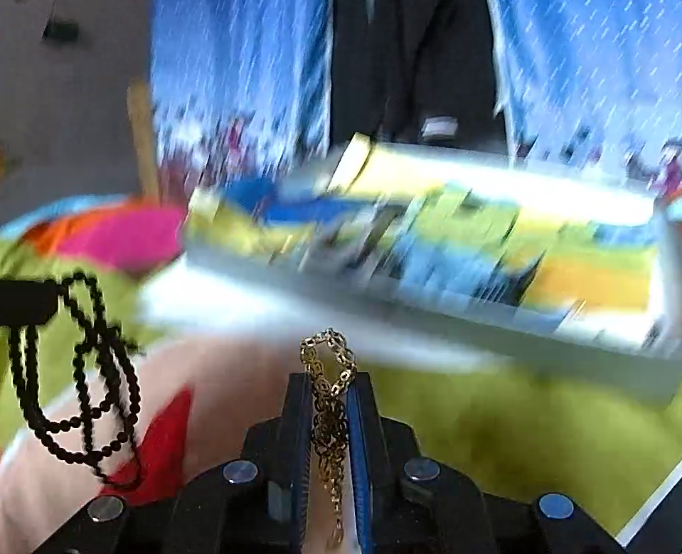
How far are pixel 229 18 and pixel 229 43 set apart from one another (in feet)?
0.234

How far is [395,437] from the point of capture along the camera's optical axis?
0.320 ft

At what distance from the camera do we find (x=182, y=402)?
0.233 m

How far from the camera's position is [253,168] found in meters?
1.128

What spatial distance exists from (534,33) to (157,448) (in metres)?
0.863

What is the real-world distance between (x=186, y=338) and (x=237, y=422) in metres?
0.076

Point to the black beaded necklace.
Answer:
(79, 385)

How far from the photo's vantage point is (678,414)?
0.162 m

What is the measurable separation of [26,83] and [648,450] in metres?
2.415

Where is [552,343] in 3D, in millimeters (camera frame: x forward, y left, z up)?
(180, -96, -30)

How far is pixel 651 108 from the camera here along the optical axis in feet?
2.066

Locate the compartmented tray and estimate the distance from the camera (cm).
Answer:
[441, 257], 23.8 cm

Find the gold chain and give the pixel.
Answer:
(329,406)

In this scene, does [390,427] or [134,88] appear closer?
[390,427]

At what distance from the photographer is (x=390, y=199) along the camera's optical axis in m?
0.423

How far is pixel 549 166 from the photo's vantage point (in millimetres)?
773

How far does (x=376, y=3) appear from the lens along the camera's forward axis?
0.806 metres

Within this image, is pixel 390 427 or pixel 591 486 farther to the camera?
pixel 591 486

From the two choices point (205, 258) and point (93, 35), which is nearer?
point (205, 258)

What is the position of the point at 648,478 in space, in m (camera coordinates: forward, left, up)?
(0.142, -0.136, -0.089)
